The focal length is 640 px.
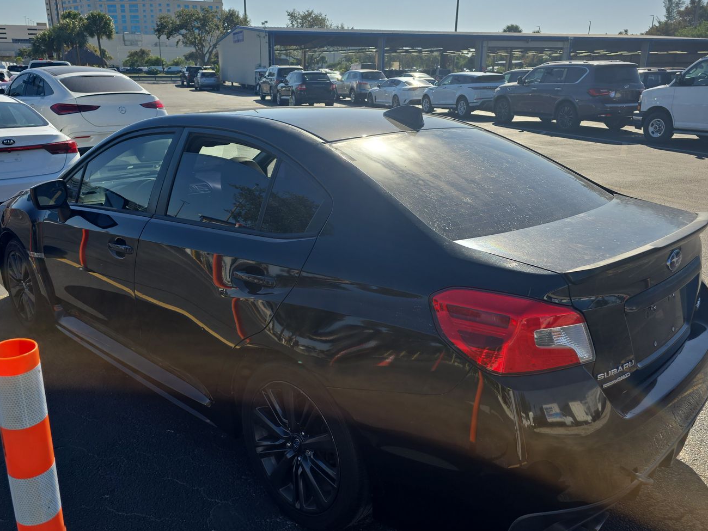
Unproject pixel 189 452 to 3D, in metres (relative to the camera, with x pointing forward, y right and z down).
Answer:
(3.14, -0.81, 0.93)

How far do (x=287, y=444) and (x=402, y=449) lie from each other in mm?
633

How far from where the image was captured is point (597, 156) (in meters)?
13.4

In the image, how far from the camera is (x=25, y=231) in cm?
417

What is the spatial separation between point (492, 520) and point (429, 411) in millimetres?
391

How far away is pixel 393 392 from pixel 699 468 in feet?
5.98

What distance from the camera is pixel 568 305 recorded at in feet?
6.56

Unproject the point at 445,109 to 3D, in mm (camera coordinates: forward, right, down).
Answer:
(25777, 3667, -6278)

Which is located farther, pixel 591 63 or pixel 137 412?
pixel 591 63

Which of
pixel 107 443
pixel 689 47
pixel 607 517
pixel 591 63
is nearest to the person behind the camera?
pixel 607 517

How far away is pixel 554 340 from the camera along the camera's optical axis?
1.98 meters

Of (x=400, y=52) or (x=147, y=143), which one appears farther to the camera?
(x=400, y=52)

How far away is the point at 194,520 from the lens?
8.72ft

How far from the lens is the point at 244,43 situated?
47.9 m

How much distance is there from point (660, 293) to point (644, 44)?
5329 cm

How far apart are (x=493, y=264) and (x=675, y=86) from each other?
49.8 feet

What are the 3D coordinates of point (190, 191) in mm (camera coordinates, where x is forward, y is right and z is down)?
(3082, -799, -359)

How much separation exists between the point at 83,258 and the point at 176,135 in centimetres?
94

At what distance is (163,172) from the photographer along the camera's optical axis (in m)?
3.22

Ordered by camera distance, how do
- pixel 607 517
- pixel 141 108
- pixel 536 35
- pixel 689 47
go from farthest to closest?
pixel 689 47 > pixel 536 35 > pixel 141 108 > pixel 607 517

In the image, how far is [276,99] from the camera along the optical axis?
98.2ft

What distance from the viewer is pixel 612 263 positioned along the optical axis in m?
2.15
